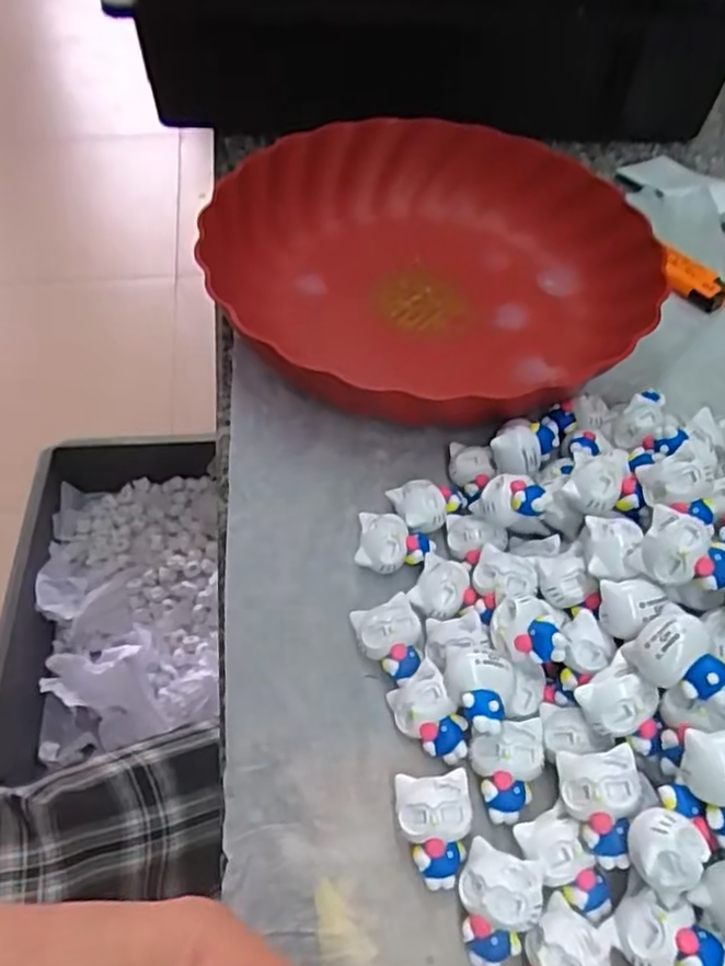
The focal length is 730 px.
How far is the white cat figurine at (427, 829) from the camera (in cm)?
24.4
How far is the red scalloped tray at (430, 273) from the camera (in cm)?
41.4
